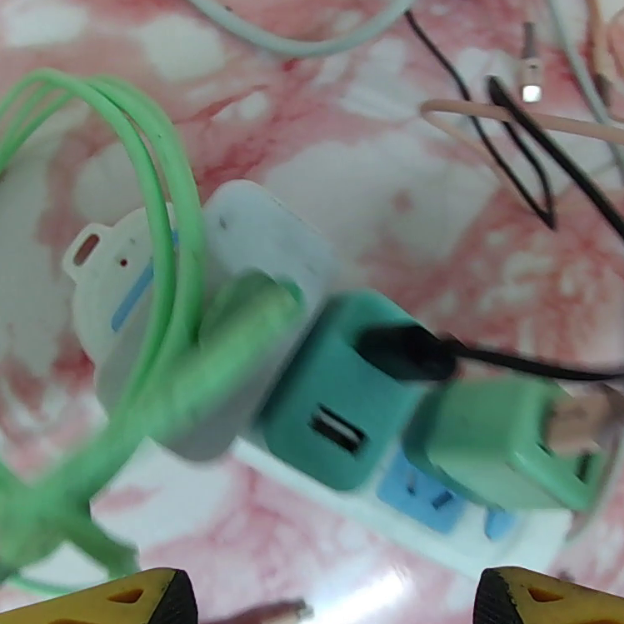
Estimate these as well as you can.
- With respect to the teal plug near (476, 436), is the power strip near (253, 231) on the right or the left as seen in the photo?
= left
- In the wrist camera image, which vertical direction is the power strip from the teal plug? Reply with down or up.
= up
